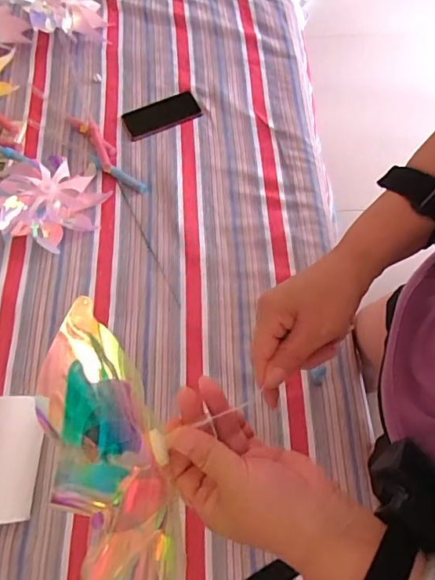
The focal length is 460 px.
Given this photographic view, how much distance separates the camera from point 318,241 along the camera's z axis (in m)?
0.864

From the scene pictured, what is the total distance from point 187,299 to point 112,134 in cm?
41.5

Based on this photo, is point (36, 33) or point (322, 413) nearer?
point (322, 413)

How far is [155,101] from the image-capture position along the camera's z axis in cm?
102.2

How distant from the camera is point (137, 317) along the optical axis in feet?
2.878

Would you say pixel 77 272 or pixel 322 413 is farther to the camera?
pixel 77 272

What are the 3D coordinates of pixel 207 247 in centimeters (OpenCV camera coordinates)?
(-1.3, -8.6, 87.2)

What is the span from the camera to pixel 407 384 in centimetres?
32.6

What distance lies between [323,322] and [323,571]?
15.5 cm

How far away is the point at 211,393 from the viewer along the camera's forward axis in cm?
35.6

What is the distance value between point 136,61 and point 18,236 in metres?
0.479

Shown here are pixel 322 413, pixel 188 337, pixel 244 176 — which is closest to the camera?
pixel 322 413

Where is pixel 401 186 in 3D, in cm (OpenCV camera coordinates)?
(14.5, -8.3, 34.3)

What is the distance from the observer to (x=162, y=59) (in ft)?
3.367

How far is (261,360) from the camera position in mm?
358

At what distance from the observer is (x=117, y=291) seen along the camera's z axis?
87.5cm

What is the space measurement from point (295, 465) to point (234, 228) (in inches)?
23.95

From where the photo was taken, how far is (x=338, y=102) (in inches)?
67.80

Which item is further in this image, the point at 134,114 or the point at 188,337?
the point at 134,114

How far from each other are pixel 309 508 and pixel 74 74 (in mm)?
1058

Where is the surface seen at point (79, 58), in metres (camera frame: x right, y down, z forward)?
(-0.310, -0.541, 1.073)

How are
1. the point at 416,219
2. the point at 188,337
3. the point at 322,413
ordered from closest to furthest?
the point at 416,219, the point at 322,413, the point at 188,337

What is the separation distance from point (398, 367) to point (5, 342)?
71.4 centimetres
